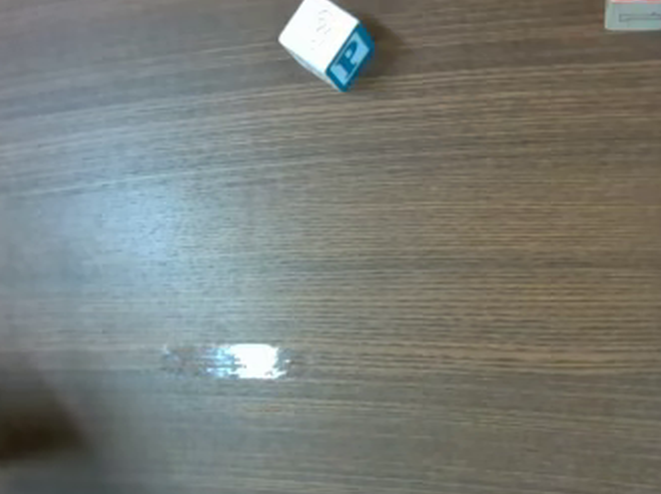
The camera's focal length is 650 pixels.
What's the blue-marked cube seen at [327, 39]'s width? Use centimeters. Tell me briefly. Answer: The width of the blue-marked cube seen at [327, 39] is 4.1 cm.
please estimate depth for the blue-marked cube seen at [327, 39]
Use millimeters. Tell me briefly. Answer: The blue-marked cube seen at [327, 39] lies at roughly 314 mm from the camera.
